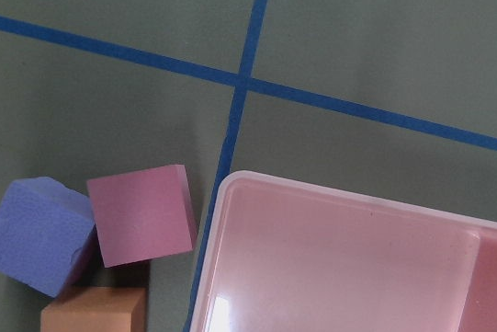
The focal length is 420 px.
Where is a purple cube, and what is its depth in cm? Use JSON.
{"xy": [39, 234], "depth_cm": 27.8}
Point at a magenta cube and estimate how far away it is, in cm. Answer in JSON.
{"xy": [143, 214], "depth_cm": 28.0}
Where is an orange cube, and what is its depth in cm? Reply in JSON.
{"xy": [92, 327], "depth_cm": 28.8}
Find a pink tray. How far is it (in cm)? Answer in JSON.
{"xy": [352, 312], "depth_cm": 36.2}
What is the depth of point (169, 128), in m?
0.334
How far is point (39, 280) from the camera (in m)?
0.281
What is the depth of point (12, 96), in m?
0.321
